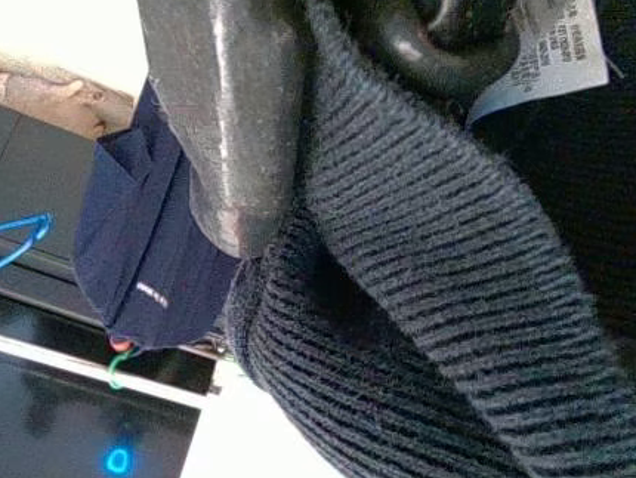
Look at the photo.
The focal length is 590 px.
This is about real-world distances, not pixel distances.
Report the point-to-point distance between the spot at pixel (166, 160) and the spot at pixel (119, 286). 0.212 m
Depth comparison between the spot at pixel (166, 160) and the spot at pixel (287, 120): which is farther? the spot at pixel (166, 160)
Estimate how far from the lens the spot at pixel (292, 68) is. 0.058 m
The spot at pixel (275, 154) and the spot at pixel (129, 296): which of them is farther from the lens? the spot at pixel (129, 296)
